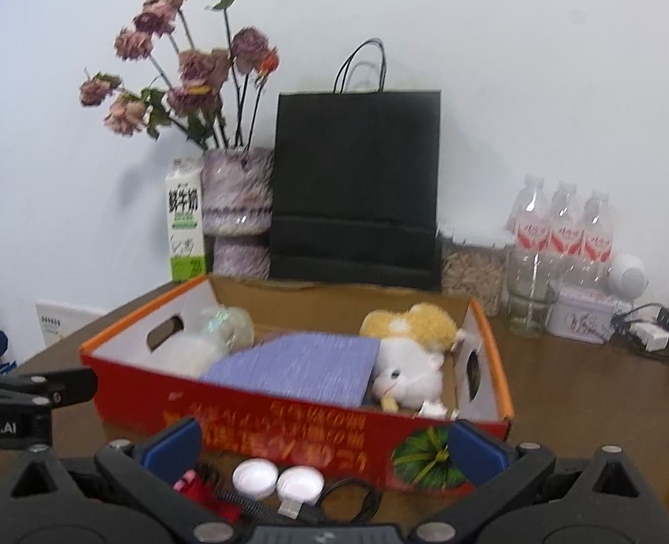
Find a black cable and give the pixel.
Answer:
[345, 498]

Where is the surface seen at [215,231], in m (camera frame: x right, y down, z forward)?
(-0.198, -0.071, 0.612)

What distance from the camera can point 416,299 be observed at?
1.363 ft

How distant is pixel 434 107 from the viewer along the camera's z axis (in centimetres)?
48.0

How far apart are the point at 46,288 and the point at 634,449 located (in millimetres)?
1461

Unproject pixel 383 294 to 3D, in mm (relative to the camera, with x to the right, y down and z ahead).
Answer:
(55, 25, 424)

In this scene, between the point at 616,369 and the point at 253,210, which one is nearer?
the point at 616,369

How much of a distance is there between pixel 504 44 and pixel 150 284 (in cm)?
91.2

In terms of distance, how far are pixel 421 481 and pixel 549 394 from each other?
21.4cm

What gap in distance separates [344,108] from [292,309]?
30.9 cm

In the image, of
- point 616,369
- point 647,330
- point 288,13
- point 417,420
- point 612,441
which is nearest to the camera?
point 417,420

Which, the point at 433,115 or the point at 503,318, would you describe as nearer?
the point at 433,115

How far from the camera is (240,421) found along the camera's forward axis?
0.231 metres

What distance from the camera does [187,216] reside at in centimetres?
65.7

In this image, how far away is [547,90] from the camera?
523 millimetres

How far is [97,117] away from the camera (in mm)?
782

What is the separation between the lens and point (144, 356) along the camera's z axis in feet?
1.083

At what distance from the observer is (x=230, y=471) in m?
0.236

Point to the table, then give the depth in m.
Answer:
(579, 402), 0.321 m
